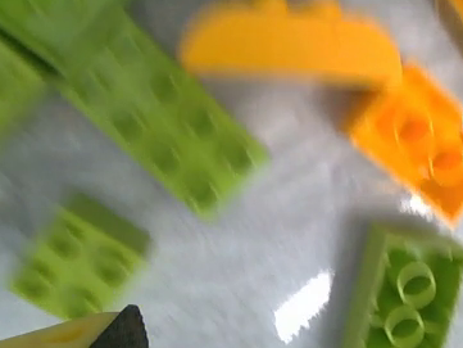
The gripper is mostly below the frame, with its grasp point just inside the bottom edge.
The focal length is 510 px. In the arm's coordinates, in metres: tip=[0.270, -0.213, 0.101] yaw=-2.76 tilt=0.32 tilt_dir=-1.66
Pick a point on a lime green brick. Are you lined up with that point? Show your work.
Lime green brick: pixel (400, 317)
Spot straight below the gripper: (272, 209)
Error right in the image ≈ 0.043 m
Error up in the image ≈ -0.036 m
Image right, in the arm's axes = (cos(yaw), sin(yaw)) = (cos(-2.76), sin(-2.76)) = (-0.928, -0.372)
Image up, in the arm's axes = (-sin(yaw), cos(yaw)) = (0.372, -0.928)
Move = error right · image right + error up · image up = 0.043 · (-0.928, -0.372) + (-0.036) · (0.372, -0.928) = (-0.053, 0.017) m
New position = tip + move = (0.270, -0.213) + (-0.053, 0.017) = (0.217, -0.196) m
Length of the move = √((-0.053)² + 0.017²) = 0.056 m
Lined up (within 0.02 m)? 0.056 ≥ 0.02, so no
